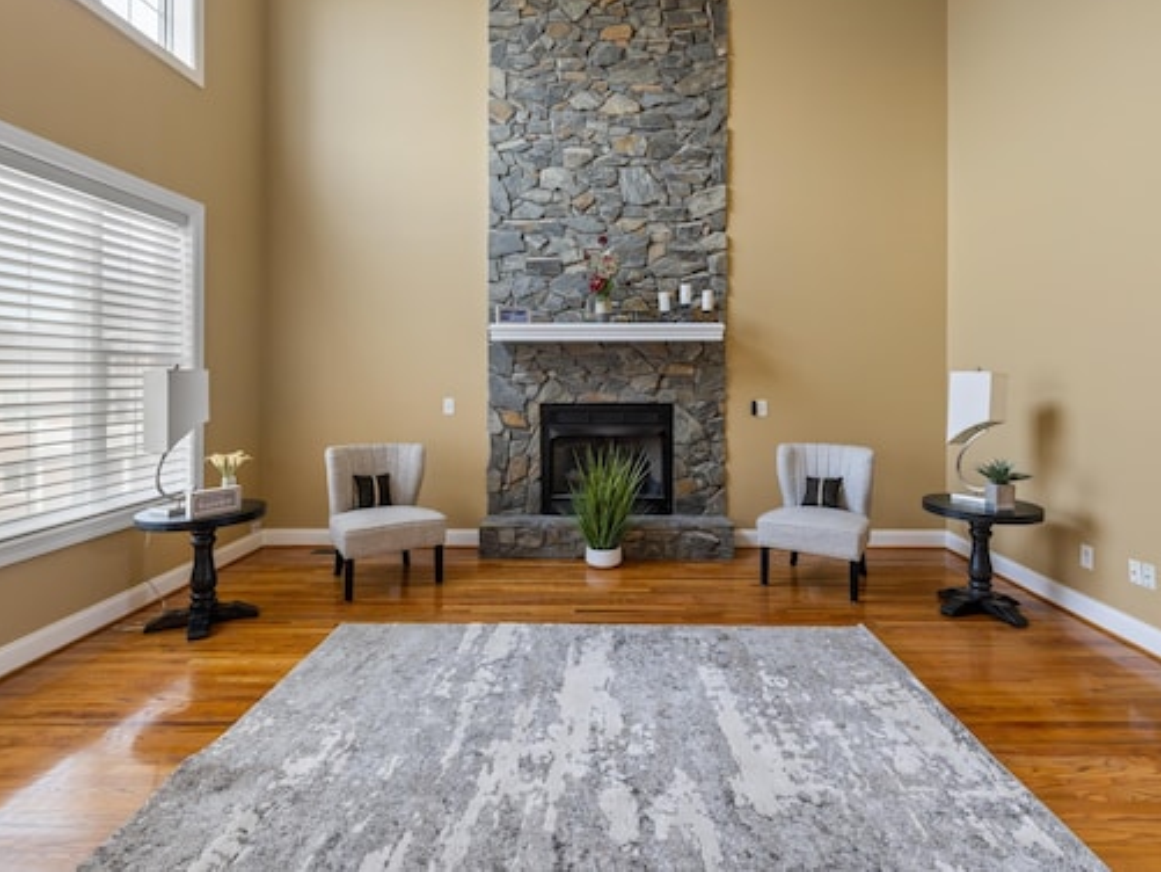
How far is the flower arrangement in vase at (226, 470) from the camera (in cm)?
365.8
